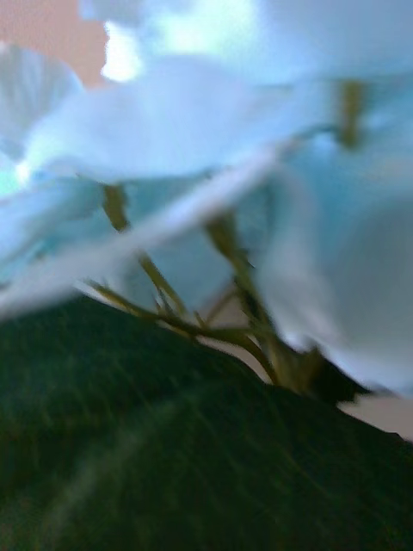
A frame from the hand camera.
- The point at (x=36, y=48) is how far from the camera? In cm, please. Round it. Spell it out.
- Thirteen centimetres
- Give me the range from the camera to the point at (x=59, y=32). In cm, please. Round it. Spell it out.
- Thirteen centimetres
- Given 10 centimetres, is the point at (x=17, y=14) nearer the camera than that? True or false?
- False
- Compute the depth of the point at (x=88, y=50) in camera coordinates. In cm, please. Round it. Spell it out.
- Thirteen centimetres
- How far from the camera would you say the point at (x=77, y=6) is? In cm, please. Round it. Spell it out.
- Thirteen centimetres
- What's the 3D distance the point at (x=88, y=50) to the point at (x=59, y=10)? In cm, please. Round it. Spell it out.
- Two centimetres
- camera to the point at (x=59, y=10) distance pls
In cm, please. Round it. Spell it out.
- Thirteen centimetres
